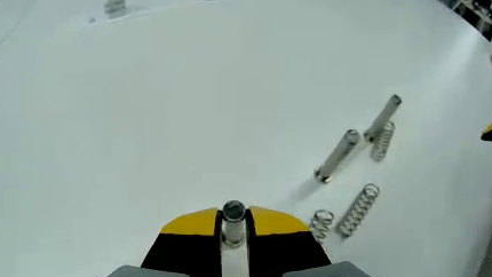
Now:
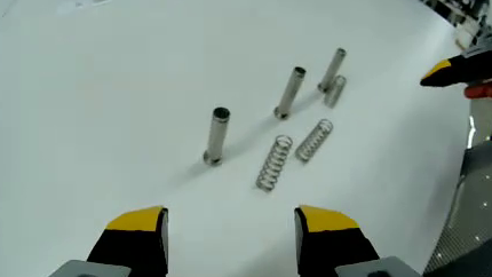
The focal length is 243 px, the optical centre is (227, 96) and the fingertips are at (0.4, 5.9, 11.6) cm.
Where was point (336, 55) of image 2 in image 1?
[390, 103]
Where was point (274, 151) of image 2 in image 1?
[311, 227]
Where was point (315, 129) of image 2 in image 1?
[359, 196]
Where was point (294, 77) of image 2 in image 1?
[345, 143]
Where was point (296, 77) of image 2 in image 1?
[348, 143]
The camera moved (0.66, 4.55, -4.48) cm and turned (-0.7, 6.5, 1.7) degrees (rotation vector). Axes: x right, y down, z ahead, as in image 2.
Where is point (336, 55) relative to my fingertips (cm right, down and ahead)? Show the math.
Match in image 1: (390, 103)
Lens distortion: too large to triangulate
Estimated depth: about 24.7 cm
Right of the camera: about 12.1 cm
Down from the camera: about -4.5 cm
Offset = (right, down, depth) - fingertips = (12.1, -4.5, 24.7) - (0.4, 5.9, 11.6) = (11.7, -10.4, 13.1) cm
Between the fingers? no
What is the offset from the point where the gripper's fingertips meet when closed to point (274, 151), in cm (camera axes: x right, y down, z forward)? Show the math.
Match in image 1: (311, 227)
Lens distortion: too large to triangulate
Estimated depth: about 20.8 cm
Right of the camera: about 4.1 cm
Down from the camera: about 4.9 cm
Offset = (right, down, depth) - fingertips = (4.1, 4.9, 20.8) - (0.4, 5.9, 11.6) = (3.7, -1.0, 9.2) cm
Between the fingers? no
